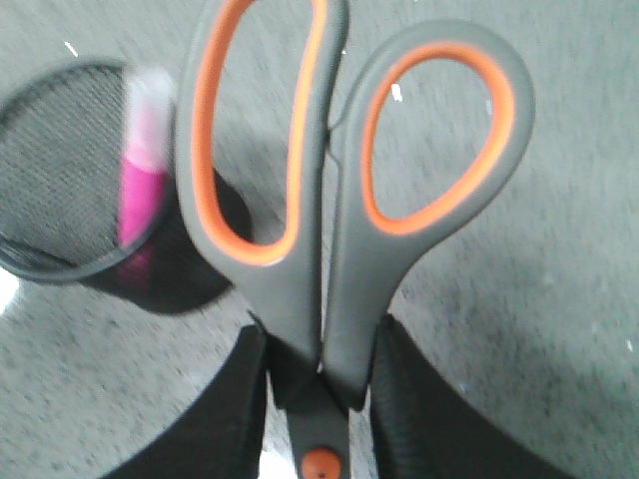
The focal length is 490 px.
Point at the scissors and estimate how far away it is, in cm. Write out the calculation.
Location: (320, 373)
Edges: (293, 451), (363, 68)
Apparent size = √((363 - 293)² + (451 - 68)²) = 389 px
Real size ≈ 9.5 cm
Distance from the camera = focal length × real size / apparent size = 490 × 9.5 / 389 = 12.0 cm
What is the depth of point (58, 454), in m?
0.236
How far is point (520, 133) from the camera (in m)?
0.109
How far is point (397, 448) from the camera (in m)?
0.085
